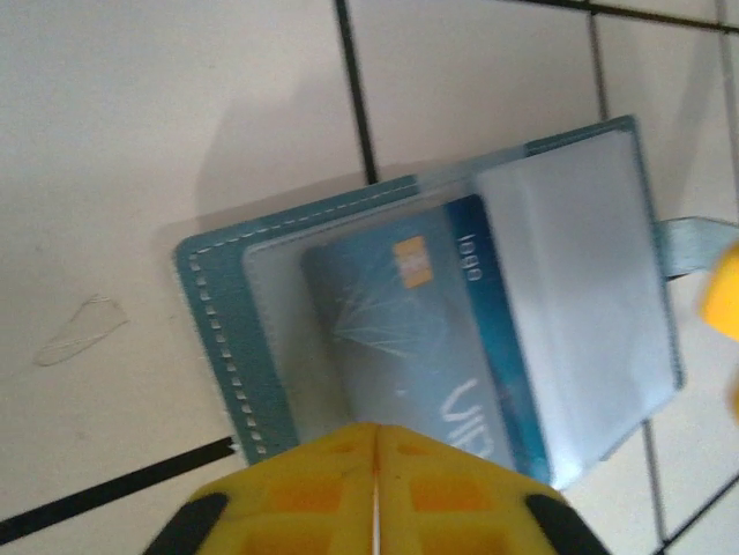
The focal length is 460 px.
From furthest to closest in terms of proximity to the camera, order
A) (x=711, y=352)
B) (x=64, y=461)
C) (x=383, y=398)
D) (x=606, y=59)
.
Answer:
(x=711, y=352)
(x=606, y=59)
(x=383, y=398)
(x=64, y=461)

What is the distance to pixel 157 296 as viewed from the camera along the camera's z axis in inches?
3.37

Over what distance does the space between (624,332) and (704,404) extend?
0.084m

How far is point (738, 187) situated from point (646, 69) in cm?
8.3

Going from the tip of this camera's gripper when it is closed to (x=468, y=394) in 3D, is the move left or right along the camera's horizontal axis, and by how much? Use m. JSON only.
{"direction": "right", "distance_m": 0.023}

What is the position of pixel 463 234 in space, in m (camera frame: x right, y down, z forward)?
(0.024, -0.011, 0.112)

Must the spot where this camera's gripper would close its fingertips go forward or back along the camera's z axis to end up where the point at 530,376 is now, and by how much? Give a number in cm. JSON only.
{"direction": "forward", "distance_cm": 2.9}

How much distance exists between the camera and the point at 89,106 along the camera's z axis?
0.264 ft

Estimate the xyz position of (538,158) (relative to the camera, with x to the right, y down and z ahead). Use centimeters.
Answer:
(4.8, -3.4, 12.7)

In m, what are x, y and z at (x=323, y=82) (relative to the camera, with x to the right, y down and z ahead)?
(-0.010, -0.045, 0.104)

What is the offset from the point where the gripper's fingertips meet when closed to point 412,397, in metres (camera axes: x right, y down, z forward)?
(0.009, -0.007, 0.011)

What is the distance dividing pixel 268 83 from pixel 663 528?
8.08 inches

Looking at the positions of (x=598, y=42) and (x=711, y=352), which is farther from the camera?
(x=711, y=352)

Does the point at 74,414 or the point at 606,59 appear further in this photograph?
the point at 606,59

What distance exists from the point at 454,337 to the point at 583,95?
0.101 m

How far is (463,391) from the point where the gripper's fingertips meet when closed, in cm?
2.9

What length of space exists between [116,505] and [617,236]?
14.8 centimetres

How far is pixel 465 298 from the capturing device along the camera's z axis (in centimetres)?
11.2

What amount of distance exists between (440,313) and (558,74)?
9.4cm

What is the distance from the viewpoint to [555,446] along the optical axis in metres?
0.129

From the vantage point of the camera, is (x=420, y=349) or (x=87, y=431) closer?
(x=87, y=431)

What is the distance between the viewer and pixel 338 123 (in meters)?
0.105

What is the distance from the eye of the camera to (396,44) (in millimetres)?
114

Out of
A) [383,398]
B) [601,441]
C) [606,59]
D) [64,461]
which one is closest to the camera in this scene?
[64,461]

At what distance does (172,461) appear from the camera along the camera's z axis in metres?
0.086

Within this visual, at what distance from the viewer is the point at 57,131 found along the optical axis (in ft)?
0.256

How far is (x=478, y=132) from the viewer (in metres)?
0.128
